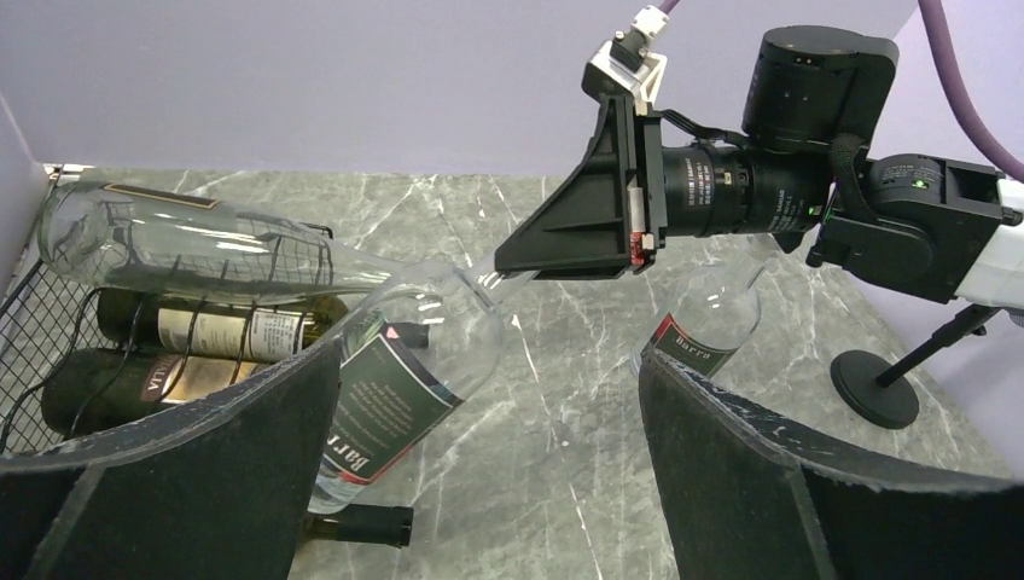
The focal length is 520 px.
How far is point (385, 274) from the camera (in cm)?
44.7
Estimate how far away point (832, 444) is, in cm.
8.2
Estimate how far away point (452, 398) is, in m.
0.308
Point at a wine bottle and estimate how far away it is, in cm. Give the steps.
Location: (407, 386)
Edges: (350, 312), (445, 417)
Size in pixels = sqrt((445 - 350)^2 + (417 - 312)^2) = 142 px
True size: about 8.4 cm
Distance = focal length * true size / size in pixels = 520 * 8.4 / 142 = 30.8 cm
